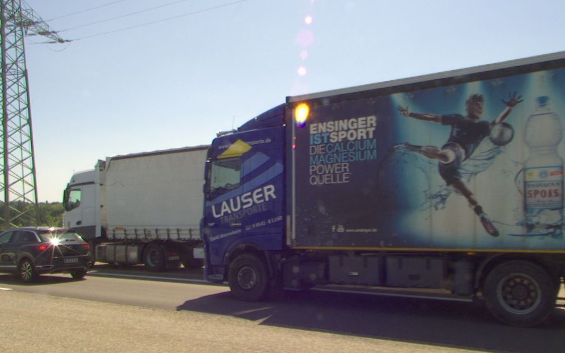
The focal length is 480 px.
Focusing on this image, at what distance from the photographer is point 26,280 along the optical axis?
42.8 ft

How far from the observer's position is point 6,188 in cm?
7814

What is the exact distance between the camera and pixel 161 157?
53.4ft

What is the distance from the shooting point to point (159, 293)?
35.4 ft

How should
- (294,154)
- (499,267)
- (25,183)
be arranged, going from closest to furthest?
1. (499,267)
2. (294,154)
3. (25,183)

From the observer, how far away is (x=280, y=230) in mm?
9355

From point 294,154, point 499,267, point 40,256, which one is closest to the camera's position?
point 499,267

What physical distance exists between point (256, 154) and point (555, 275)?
5.73 metres

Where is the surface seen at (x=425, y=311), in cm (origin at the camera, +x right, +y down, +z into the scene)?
(257, 233, 842)

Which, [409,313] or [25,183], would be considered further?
[25,183]

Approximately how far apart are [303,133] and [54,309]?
18.6ft

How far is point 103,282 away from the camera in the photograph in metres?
13.1

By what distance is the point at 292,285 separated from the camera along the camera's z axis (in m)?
9.28

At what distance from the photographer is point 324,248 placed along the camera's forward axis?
8789 millimetres

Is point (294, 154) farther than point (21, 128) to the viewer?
No

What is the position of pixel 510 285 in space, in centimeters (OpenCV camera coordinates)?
(356, 164, 736)

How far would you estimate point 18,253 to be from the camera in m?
13.3

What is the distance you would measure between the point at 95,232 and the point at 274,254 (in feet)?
35.4

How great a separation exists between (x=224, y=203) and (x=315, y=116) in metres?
2.66

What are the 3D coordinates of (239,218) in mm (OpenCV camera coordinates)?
(-890, 841, 9898)

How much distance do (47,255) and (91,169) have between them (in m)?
6.04

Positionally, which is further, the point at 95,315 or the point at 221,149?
the point at 221,149

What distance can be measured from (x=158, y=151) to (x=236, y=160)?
6792mm
